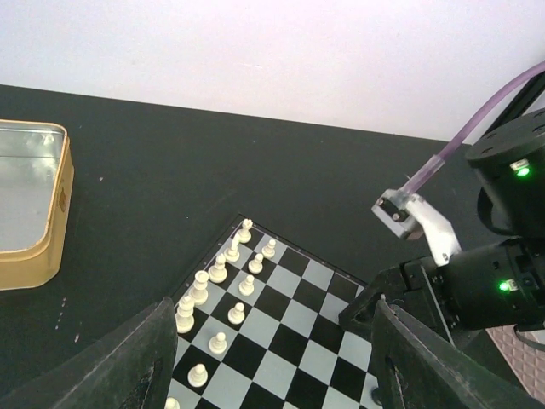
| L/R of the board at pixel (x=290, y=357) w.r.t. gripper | right |
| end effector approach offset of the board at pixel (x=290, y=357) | 15 cm |
